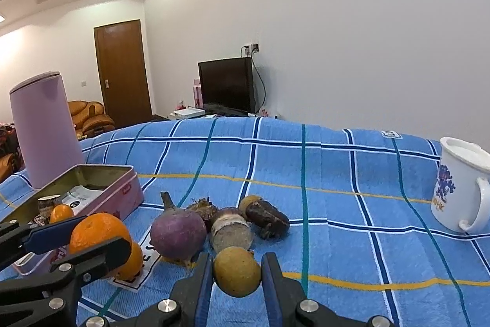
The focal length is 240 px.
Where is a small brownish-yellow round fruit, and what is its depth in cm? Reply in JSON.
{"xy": [235, 269], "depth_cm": 11.0}
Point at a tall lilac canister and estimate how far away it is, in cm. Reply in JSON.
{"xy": [46, 133], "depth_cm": 32.9}
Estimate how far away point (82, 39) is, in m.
2.817
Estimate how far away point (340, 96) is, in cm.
120.6
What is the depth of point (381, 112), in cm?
103.8
